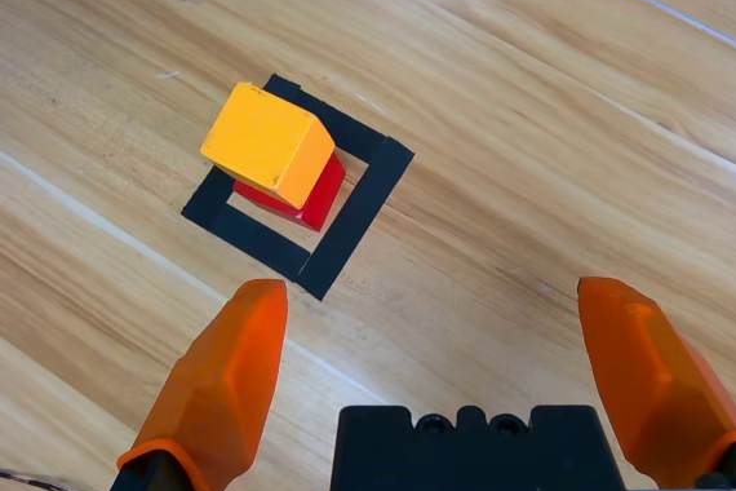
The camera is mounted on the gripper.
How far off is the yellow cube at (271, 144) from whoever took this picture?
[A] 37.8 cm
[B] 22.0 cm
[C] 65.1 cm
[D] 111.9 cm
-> B
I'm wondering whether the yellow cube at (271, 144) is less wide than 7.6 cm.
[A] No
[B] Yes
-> B
